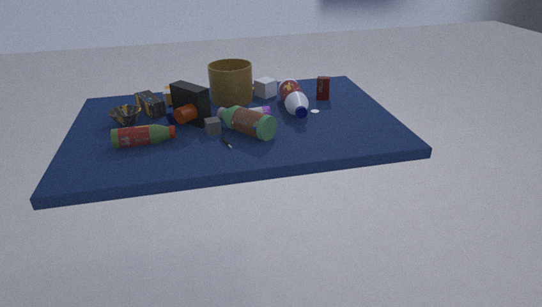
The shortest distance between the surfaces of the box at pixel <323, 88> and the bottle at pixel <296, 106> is 1.8 inches.
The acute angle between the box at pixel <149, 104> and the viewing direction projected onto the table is 36°.
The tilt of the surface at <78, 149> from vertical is 90°.
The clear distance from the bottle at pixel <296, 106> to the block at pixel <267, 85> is 0.9 inches.
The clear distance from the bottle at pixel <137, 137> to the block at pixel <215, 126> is 2.9 inches.
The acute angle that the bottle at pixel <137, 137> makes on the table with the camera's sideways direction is 14°.
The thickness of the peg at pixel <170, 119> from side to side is 1.3 inches.
